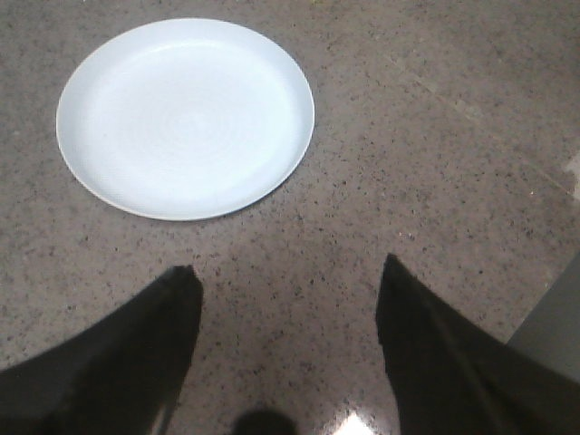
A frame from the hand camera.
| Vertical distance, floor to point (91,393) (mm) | 205 |
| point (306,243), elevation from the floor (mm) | 0 |
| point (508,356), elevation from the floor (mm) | 205 |
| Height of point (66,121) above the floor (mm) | 16 |
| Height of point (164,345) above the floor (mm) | 181 |
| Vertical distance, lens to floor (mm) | 283 |
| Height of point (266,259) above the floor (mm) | 0 |
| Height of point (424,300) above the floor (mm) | 190 |
